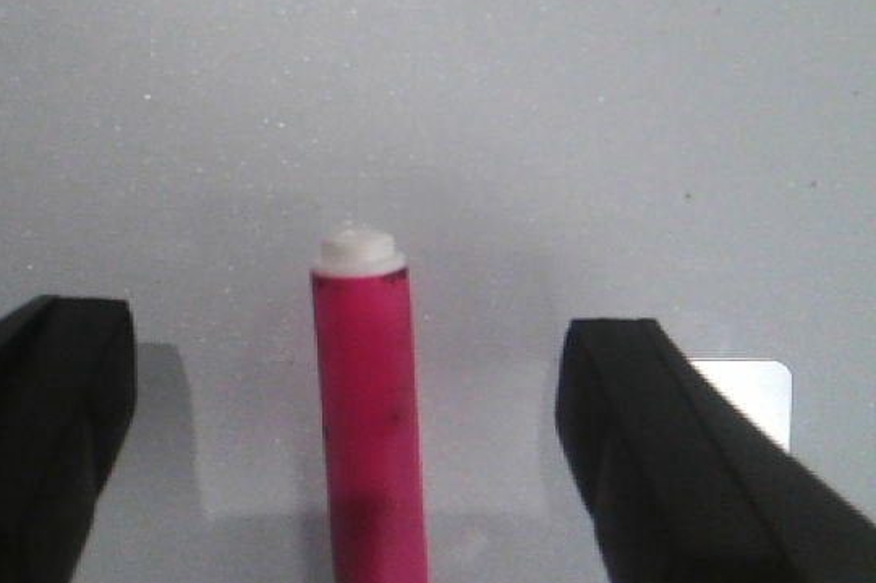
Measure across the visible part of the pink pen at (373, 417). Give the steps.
Actual span ≈ 1.5 cm
Edges: (324, 421), (416, 414)
Apparent span = √((416 − 324)² + (421 − 414)²) = 92 px
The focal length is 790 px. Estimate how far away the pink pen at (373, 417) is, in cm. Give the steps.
Distance from the camera = focal length × actual span ÷ apparent span = 790 × 1.5 ÷ 92 = 12.9 cm
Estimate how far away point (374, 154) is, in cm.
13.4
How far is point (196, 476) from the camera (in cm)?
13.6
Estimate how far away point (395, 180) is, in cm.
13.4
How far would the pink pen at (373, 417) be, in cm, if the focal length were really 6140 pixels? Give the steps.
Distance from the camera = focal length × actual span ÷ apparent span = 6140 × 1.5 ÷ 92 = 100.1 cm
